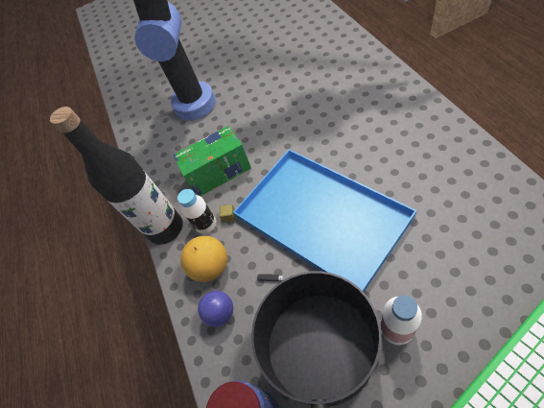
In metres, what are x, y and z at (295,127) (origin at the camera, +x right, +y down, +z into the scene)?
(0.051, -0.167, 0.806)

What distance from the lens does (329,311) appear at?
571 mm

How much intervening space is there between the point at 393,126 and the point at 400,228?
0.242m

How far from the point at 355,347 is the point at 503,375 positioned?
193 mm

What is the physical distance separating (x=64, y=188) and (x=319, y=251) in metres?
1.872

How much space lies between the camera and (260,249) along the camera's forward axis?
660 mm

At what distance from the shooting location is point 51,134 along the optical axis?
7.617 feet

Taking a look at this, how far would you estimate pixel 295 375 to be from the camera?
52.9 centimetres

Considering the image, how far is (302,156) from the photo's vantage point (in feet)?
2.397

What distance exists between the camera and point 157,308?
5.047ft

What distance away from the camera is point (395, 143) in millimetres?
728

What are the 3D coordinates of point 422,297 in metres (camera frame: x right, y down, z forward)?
(0.235, 0.145, 0.558)

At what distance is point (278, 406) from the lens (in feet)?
1.667

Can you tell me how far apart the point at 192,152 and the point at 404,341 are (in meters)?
0.500
